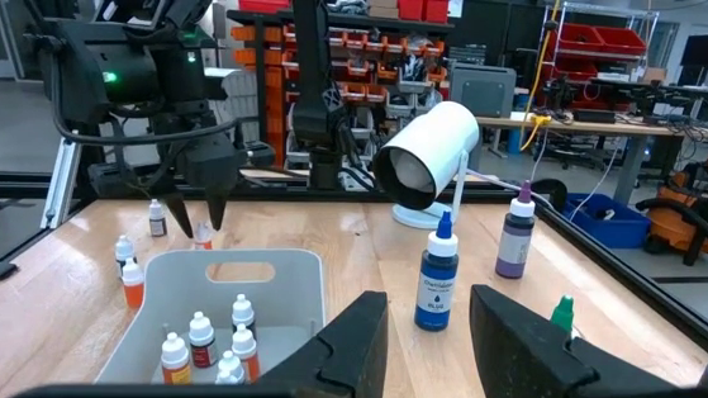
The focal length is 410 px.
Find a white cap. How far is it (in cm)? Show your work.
Pixel: (175, 350)
Edges: (174, 333), (174, 368)
Span in the image = 368 - 333 = 35 px
Actual span ≈ 2.4 cm
Distance = focal length · actual span / span in the image = 410 · 2.4 / 35 = 28.1 cm
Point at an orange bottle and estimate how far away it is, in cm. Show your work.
Pixel: (132, 273)
Edges: (132, 259), (132, 308)
Span in the image = 308 - 259 = 49 px
Actual span ≈ 4.6 cm
Distance = focal length · actual span / span in the image = 410 · 4.6 / 49 = 38.5 cm
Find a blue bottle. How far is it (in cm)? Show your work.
Pixel: (440, 257)
Edges: (420, 268), (455, 273)
Span in the image = √((455 - 420)² + (273 - 268)²) = 35 px
Actual span ≈ 3.1 cm
Distance = focal length · actual span / span in the image = 410 · 3.1 / 35 = 36.3 cm
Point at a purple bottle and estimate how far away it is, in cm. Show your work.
Pixel: (518, 226)
Edges: (507, 276), (528, 181)
Span in the image = √((528 - 507)² + (276 - 181)²) = 97 px
Actual span ≈ 11.1 cm
Distance = focal length · actual span / span in the image = 410 · 11.1 / 97 = 46.9 cm
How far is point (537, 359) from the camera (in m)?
0.068
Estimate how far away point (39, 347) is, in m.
0.323
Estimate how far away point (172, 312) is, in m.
0.337
